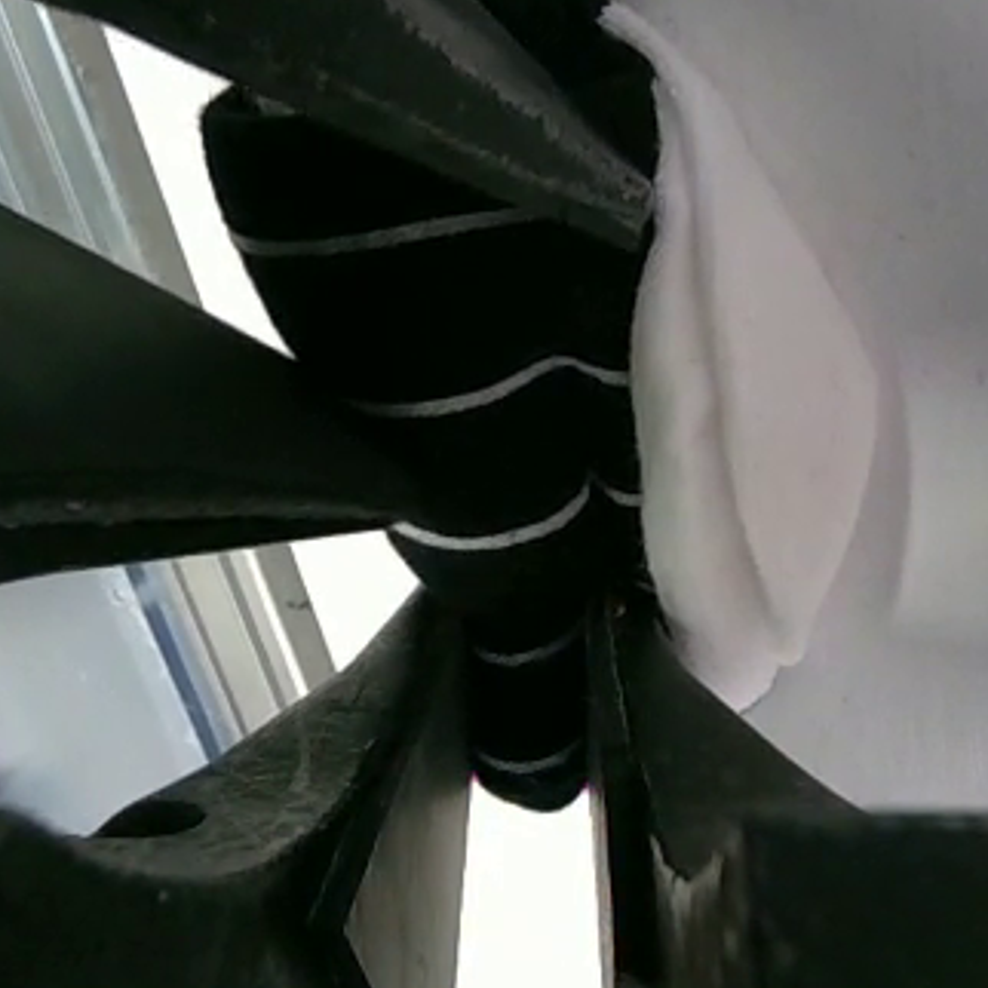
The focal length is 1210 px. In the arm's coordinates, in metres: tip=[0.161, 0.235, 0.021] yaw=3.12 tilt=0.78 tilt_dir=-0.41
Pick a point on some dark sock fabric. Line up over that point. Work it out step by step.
Dark sock fabric: at (474, 323)
Spot straight below the gripper: (616, 530)
Error right in the picture ≈ 0.008 m, ignoring height (the point only appears left of the landing spot because of the viewpoint)
Error up in the picture ≈ 0.046 m
Picture right, in the arm's axes = (cos(yaw), sin(yaw)) = (cos(3.12), sin(3.12)) = (-1.000, 0.022)
Picture up, in the arm's axes = (-sin(yaw), cos(yaw)) = (-0.022, -1.000)
Move = error right * picture right + error up * picture up = 0.008 * (-1.000, 0.022) + 0.046 * (-0.022, -1.000) = (-0.009, -0.046) m
Target = tip + move = (0.161, 0.235) + (-0.009, -0.046) = (0.152, 0.189) m
Length of the move = sqrt((-0.009)^2 + (-0.046)^2) = 0.047 m
Lined up before the move (within 0.02 m)? 0.047 >= 0.02, so no
